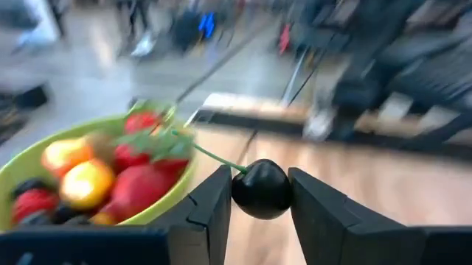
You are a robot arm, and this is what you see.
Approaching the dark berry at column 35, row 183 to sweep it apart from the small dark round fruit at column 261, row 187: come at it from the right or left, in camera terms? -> right
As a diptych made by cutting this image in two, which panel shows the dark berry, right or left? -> left
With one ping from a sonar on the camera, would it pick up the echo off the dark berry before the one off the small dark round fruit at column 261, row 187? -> no
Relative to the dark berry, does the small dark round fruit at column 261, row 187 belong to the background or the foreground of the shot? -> the foreground
